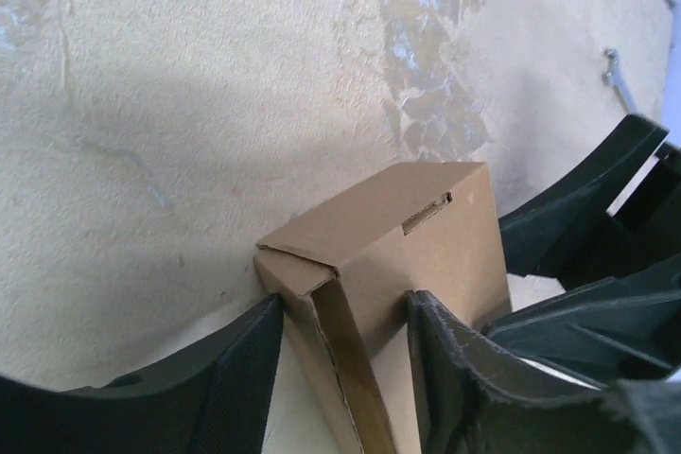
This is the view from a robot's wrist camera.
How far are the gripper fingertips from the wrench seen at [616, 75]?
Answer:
Approx. 16.9 inches
